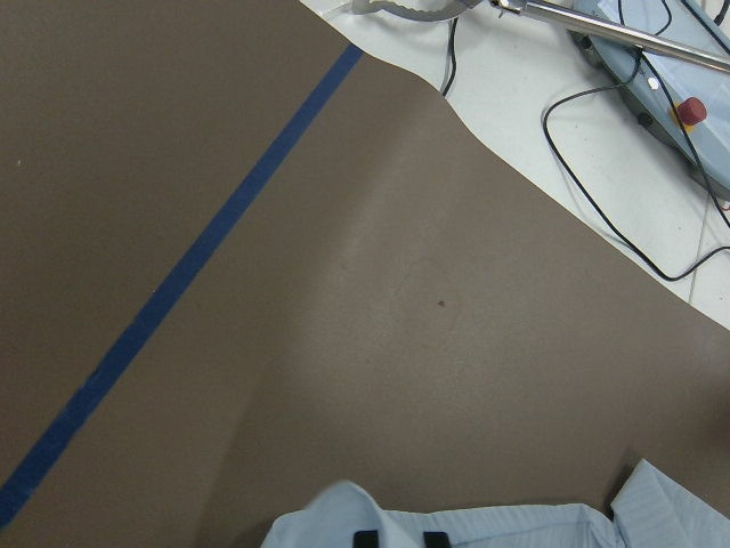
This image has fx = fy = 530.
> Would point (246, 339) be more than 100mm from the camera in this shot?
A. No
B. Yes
B.
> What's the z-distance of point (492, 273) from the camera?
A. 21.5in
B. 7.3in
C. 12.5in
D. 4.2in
C.
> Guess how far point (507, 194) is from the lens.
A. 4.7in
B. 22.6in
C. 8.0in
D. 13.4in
D.
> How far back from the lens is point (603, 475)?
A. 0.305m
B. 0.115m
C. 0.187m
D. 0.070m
A.
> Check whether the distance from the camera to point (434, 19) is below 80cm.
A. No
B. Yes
B.
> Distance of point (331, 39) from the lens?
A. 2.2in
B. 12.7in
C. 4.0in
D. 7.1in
B.
